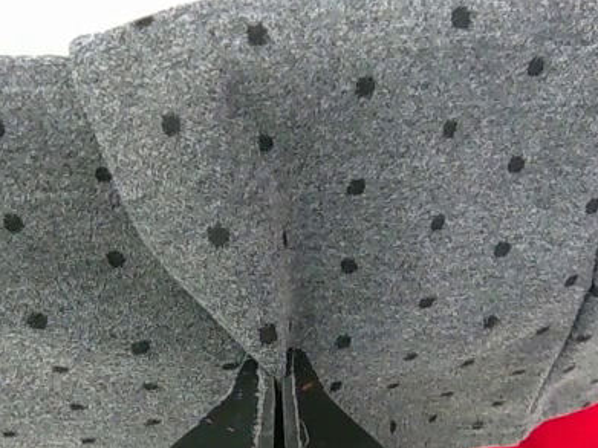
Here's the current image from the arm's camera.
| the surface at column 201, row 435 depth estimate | 8.8 centimeters. |
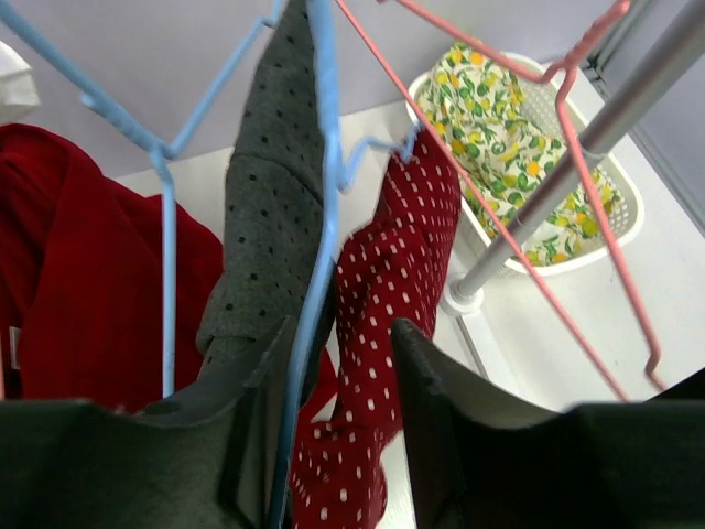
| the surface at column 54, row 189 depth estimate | 31.5 centimeters. |
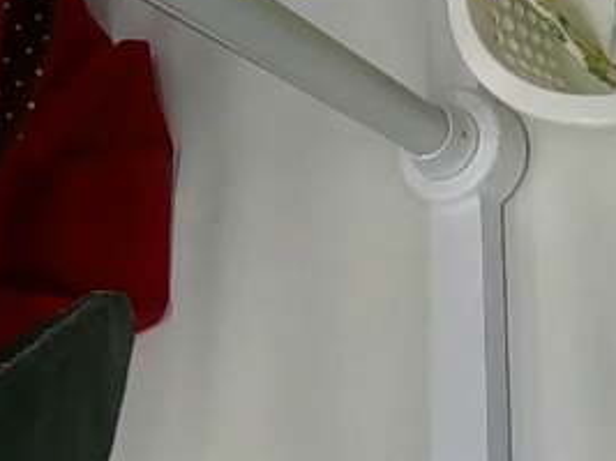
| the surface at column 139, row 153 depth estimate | 55.5 centimeters. |
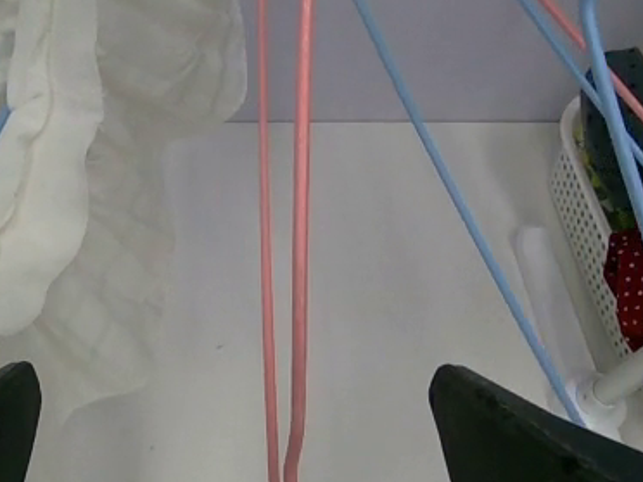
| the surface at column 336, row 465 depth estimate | 55.5 centimeters. |
